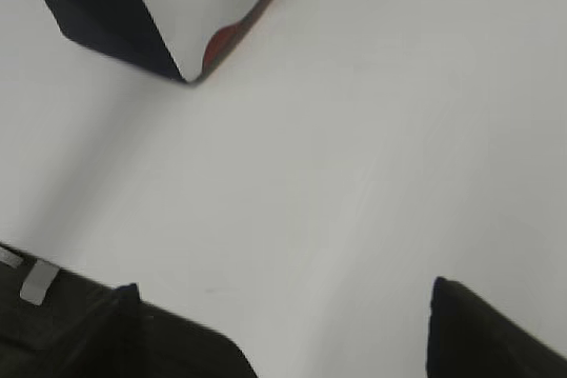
Query: How should I move — left/right, up/down — so the gripper aims at the lunch bag located at (162,26)? No need to be exact.
Result: Left: 84 mm / up: 40 mm.
Query: What is the remaining forward travel for the fingers to reach the lunch bag located at (162,26)? No need to be exact.
Result: About 304 mm.
